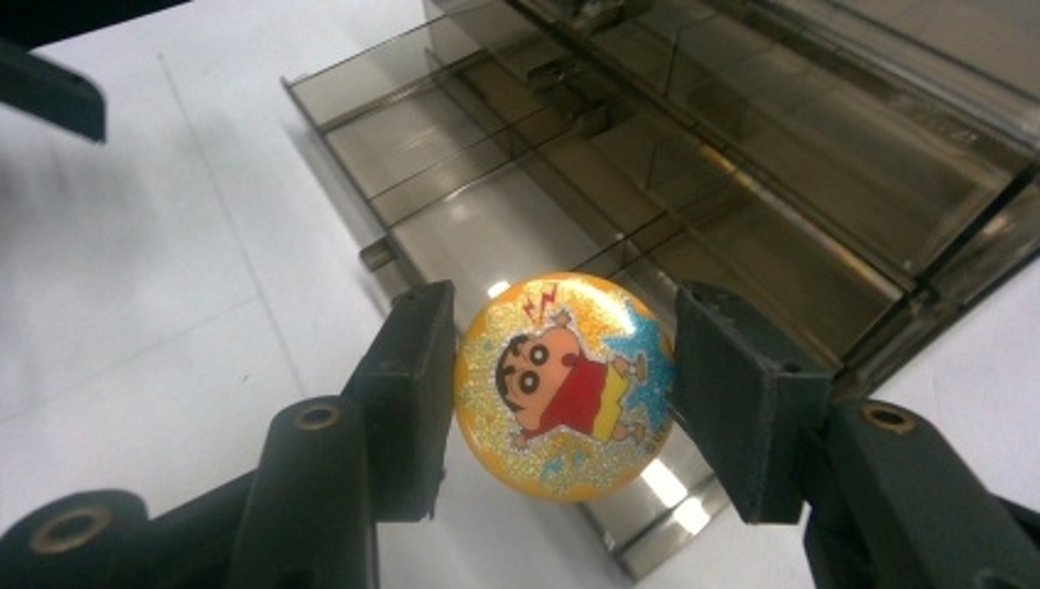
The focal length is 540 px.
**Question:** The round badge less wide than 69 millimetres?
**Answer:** Yes

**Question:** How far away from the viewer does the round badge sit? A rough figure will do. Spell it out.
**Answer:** Eighty-four millimetres

